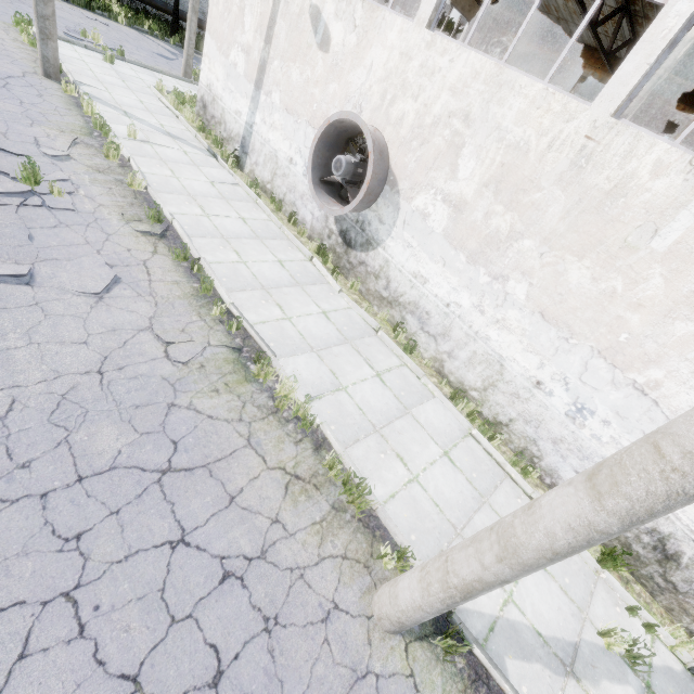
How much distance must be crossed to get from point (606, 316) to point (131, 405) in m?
7.39

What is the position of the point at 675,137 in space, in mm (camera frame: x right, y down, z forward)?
(16380, -10478, 17328)

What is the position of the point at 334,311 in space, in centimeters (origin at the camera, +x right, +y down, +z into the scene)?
(-30, -84, 829)

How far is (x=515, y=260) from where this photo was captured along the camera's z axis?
21.5ft

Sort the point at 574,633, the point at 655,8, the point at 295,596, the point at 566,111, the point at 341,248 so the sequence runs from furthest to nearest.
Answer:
the point at 655,8 > the point at 341,248 > the point at 566,111 > the point at 574,633 > the point at 295,596

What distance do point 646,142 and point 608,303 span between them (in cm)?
234

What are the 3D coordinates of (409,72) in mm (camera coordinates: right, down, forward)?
(1312, -5784, 7301)

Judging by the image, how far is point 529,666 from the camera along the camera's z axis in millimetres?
4398

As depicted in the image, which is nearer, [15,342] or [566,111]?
[15,342]

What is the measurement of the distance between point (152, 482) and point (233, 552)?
1.27 metres

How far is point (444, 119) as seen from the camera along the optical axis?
275 inches

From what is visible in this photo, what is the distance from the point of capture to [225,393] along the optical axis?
17.7 feet

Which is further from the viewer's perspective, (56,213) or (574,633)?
(56,213)

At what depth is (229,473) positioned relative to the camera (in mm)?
4551

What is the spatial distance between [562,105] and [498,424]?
5.86 meters

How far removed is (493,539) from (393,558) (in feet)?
7.44

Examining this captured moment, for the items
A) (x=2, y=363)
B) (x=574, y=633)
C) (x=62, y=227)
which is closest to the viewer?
(x=2, y=363)

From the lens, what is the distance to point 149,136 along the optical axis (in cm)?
1088

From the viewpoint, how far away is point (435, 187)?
7387 millimetres

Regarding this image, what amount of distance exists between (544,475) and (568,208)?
5029mm

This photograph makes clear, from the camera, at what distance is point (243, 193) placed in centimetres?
1089

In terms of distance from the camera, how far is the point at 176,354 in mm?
5477

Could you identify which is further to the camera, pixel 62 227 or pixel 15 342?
pixel 62 227
